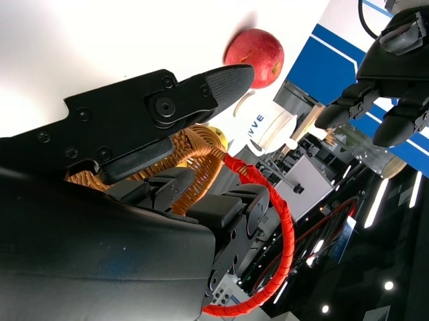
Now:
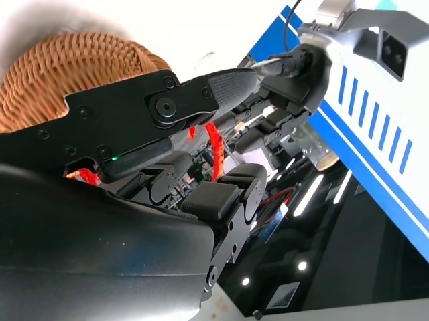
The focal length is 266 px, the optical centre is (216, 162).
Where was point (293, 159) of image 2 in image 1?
[350, 166]
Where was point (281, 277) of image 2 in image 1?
[366, 302]
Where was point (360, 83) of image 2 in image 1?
hidden
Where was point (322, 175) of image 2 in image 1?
[386, 179]
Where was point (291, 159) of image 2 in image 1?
[347, 167]
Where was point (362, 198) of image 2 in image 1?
out of view
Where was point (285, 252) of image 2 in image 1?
[363, 271]
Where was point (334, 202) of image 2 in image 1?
[410, 206]
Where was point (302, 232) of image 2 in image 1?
[379, 245]
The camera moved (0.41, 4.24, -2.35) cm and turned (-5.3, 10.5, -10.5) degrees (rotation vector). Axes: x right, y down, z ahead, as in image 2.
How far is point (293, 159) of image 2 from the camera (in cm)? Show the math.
Same point in image 1: (350, 166)
Lens distortion: small
Without the rotation = (350, 166) rotated by (5.3, -10.5, 10.5) degrees = (293, 160)
Shift in y = 160 - 159 = 1 px, too small to triangulate
Depth ≈ 599.3 cm
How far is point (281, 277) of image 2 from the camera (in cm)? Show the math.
Same point in image 1: (366, 302)
Lens distortion: small
Without the rotation = (366, 302) rotated by (5.3, -10.5, 10.5) degrees = (281, 281)
Shift in y = 281 - 277 = 4 px, too small to triangulate
Depth ≈ 351.8 cm
